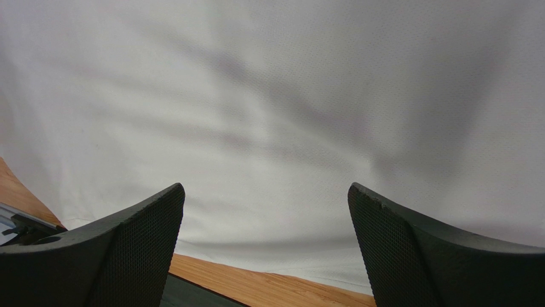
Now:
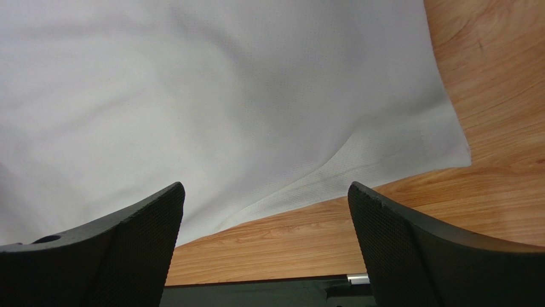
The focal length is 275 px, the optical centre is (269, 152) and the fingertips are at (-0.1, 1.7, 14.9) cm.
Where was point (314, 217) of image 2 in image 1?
[354, 303]
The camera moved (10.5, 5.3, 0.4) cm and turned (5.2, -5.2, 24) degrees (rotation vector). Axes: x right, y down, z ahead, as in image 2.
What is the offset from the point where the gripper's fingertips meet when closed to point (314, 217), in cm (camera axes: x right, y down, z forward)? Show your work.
Match in image 1: (354, 303)
Lens distortion: small
Without the rotation = (354, 303) rotated by (-5.2, 5.2, -24) degrees = (452, 285)
Disparity in x = 452 − 314 = 138 px
Pixels from centre = 452 − 269 = 183 px
Depth = (focal length × move right − pixels from centre × move ahead) / disparity = (275 × 10.5 − 183 × 0.4) / 138 = (2887.5 − 73.2) / 138 = 2814.3 / 138 = 20.4 cm
Right of the camera = (x − centre x) × depth / focal length = (314 − 269) × 20.4 / 275 = 3.3 cm
Down from the camera = (y − centre y) × depth / focal length = (217 − 152) × 20.4 / 275 = 4.8 cm
Offset = (right, down, depth) − fingertips = (3.3, 4.8, 20.4) − (-0.1, 1.7, 14.9) = (3.4, 3.1, 5.5) cm
Would closing now pinch that exact spot? no
